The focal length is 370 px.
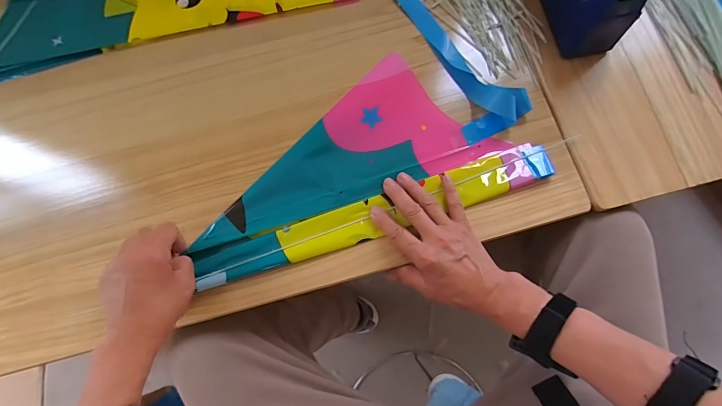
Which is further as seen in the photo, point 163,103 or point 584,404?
point 163,103

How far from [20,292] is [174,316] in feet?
0.77

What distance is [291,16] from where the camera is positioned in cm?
51.1

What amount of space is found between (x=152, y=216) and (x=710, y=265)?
1.25 metres

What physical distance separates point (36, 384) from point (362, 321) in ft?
1.86

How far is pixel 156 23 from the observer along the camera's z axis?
51.7cm

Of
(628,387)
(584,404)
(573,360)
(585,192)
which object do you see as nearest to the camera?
(628,387)

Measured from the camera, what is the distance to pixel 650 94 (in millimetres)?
478

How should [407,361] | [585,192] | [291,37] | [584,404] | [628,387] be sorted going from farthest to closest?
[407,361] > [291,37] > [585,192] > [584,404] > [628,387]

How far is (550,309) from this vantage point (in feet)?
1.11

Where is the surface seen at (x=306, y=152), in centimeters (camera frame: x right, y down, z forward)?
(-6.6, -6.2, 44.6)

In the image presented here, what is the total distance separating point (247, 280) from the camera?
421mm

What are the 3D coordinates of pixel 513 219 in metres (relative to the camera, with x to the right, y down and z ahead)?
(0.184, 0.021, 0.442)

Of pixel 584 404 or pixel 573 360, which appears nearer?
pixel 573 360

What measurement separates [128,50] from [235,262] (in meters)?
0.34

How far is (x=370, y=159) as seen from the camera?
17.83 inches

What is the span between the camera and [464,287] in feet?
1.25

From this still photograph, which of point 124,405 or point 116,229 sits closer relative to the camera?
point 124,405

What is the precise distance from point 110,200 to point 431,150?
0.40 meters

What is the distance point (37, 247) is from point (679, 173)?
78.8cm

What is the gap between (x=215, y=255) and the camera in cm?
43.1

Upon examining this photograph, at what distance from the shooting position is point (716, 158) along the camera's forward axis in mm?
452

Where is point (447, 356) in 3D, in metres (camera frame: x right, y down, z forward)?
(0.207, 0.368, 0.873)
